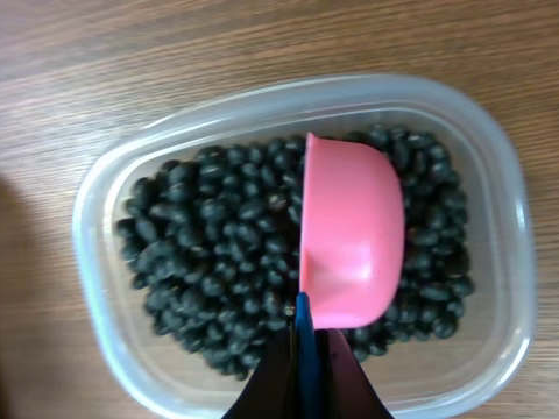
pixel column 522, row 267 distance from lens	11.0 cm
pixel column 218, row 207 distance from lens	14.5 cm
pixel column 512, row 165 depth (from camera)	10.7 cm
camera-to-pixel column 86, row 242 distance	15.1 cm
pixel column 178, row 302 distance to camera	15.2 cm
pixel column 218, row 207 to pixel column 512, row 165 straight line	10.1 cm
pixel column 16, row 282 depth (from camera)	26.2 cm
